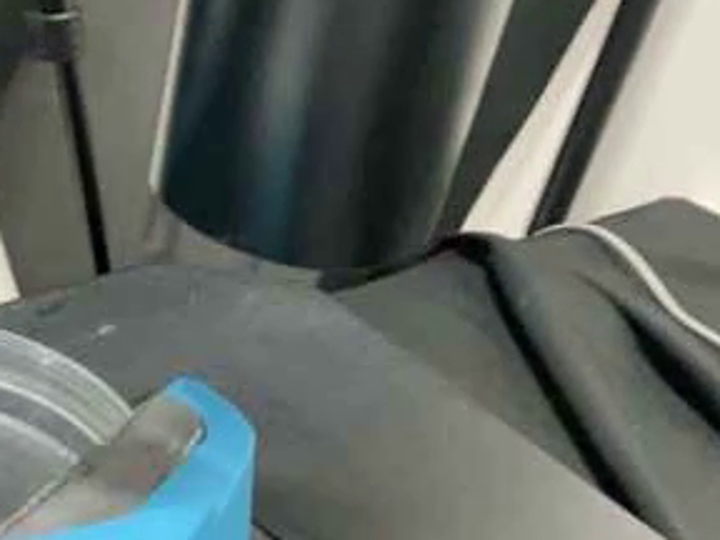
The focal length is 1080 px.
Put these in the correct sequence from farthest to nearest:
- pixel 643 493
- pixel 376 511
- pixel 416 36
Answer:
1. pixel 643 493
2. pixel 376 511
3. pixel 416 36

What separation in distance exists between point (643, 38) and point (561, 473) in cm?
76.1

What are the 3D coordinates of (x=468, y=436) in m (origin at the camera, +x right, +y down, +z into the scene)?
(0.026, 0.041, 0.271)

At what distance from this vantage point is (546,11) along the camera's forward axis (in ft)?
3.247

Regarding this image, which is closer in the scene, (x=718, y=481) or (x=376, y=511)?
(x=376, y=511)

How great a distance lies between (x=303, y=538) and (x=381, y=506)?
2.2cm

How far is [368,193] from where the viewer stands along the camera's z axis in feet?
0.501

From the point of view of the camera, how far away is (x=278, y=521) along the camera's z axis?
0.230 meters

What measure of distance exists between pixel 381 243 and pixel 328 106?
2.3 centimetres

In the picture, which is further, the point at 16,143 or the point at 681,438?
the point at 16,143

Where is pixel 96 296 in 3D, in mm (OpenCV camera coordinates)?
(-69, 7, 279)

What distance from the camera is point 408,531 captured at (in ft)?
0.780

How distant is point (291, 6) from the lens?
141mm

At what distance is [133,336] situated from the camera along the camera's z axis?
0.883 ft

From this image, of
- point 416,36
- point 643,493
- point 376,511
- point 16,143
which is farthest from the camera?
point 16,143

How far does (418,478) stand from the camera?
0.253 meters

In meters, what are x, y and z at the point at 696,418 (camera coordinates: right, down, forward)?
(0.193, 0.088, 0.673)

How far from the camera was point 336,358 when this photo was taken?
0.283 m

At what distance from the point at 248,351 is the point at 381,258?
122 millimetres

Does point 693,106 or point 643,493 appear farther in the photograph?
point 693,106

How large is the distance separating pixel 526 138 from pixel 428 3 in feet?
3.063

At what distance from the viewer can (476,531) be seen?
24.3 cm

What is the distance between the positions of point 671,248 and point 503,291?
20.3 cm
